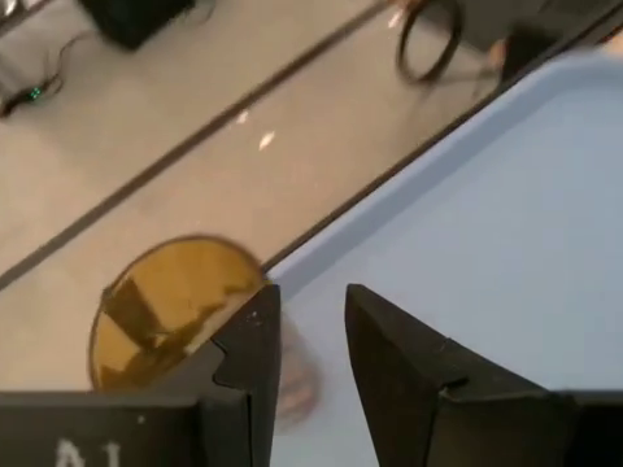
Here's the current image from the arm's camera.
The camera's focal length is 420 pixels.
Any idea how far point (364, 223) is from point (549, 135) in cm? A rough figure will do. 17cm
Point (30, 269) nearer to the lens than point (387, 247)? no
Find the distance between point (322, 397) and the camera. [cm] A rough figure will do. 30cm
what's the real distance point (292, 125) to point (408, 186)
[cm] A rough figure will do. 130cm
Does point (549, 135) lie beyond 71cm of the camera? no
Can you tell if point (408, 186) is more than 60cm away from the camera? no
